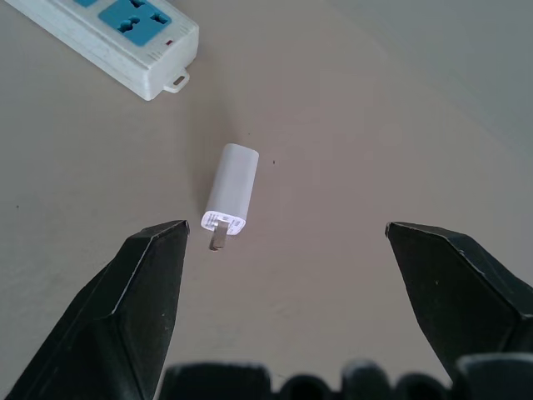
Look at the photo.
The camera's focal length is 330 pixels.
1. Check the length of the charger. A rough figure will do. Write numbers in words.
Seven centimetres
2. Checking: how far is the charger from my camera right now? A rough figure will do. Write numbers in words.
Twenty centimetres
